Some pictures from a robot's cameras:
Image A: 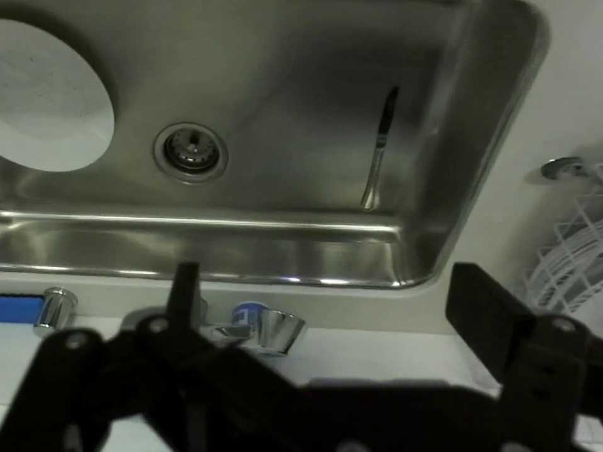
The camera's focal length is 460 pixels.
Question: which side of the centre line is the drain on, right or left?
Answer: Left

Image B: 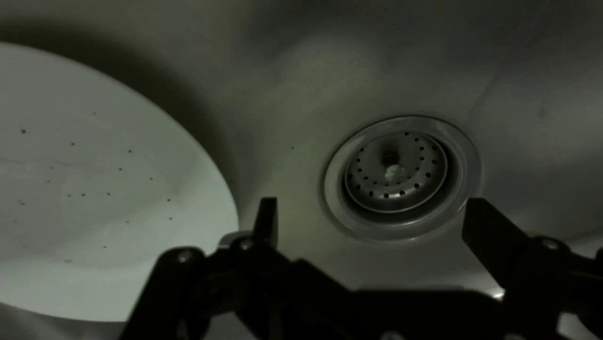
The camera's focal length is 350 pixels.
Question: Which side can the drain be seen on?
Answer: Right

